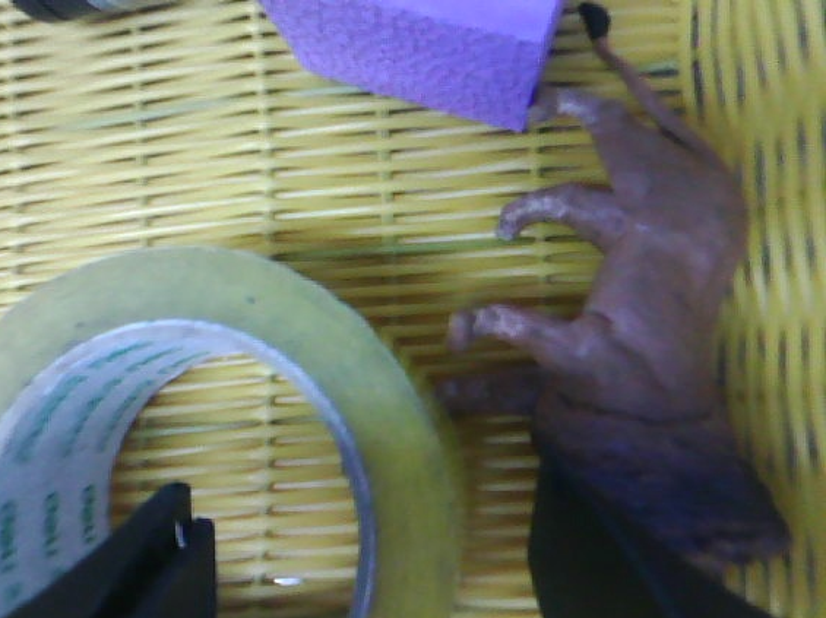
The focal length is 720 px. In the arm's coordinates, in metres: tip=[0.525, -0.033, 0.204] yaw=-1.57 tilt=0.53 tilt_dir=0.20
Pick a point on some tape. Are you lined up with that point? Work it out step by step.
Tape: pixel (34, 415)
Going straight down, the gripper lands at: (378, 524)
Offset right in the picture ~ -0.070 m
Offset up in the picture ~ 0.021 m
Picture right, in the arm's axes = (cos(yaw), sin(yaw)) = (cos(-1.57), sin(-1.57)) = (0.001, -1.000)
Picture up, in the arm's axes = (-sin(yaw), cos(yaw)) = (1.000, 0.001)
Move = offset right * picture right + offset up * picture up = -0.070 * (0.001, -1.000) + 0.021 * (1.000, 0.001) = (0.021, 0.070) m
Target = tip + move = (0.525, -0.033) + (0.021, 0.070) = (0.546, 0.037) m
Length of the move = sqrt(0.021**2 + 0.070**2) = 0.073 m
Lined up (within 0.02 m)? 0.073 >= 0.02, so no
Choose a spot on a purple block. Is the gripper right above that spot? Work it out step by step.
Purple block: pixel (456, 57)
Going straight down, the gripper lands at: (378, 524)
Offset right in the picture ~ 0.017 m
Offset up in the picture ~ 0.091 m
Picture right, in the arm's axes = (cos(yaw), sin(yaw)) = (cos(-1.57), sin(-1.57)) = (0.001, -1.000)
Picture up, in the arm's axes = (-sin(yaw), cos(yaw)) = (1.000, 0.001)
Move = offset right * picture right + offset up * picture up = 0.017 * (0.001, -1.000) + 0.091 * (1.000, 0.001) = (0.091, -0.017) m
Target = tip + move = (0.525, -0.033) + (0.091, -0.017) = (0.616, -0.050) m
Length of the move = sqrt(0.091**2 + (-0.017)**2) = 0.093 m
Lined up (within 0.02 m)? 0.093 >= 0.02, so no
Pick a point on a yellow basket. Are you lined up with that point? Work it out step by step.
Yellow basket: pixel (57, 146)
Going straight down, the gripper lands at: (378, 524)
Offset right in the picture ~ -0.093 m
Offset up in the picture ~ 0.099 m
Picture right, in the arm's axes = (cos(yaw), sin(yaw)) = (cos(-1.57), sin(-1.57)) = (0.001, -1.000)
Picture up, in the arm's axes = (-sin(yaw), cos(yaw)) = (1.000, 0.001)
Move = offset right * picture right + offset up * picture up = -0.093 * (0.001, -1.000) + 0.099 * (1.000, 0.001) = (0.099, 0.093) m
Target = tip + move = (0.525, -0.033) + (0.099, 0.093) = (0.624, 0.060) m
Length of the move = sqrt(0.099**2 + 0.093**2) = 0.136 m
Lined up (within 0.02 m)? 0.136 >= 0.02, so no
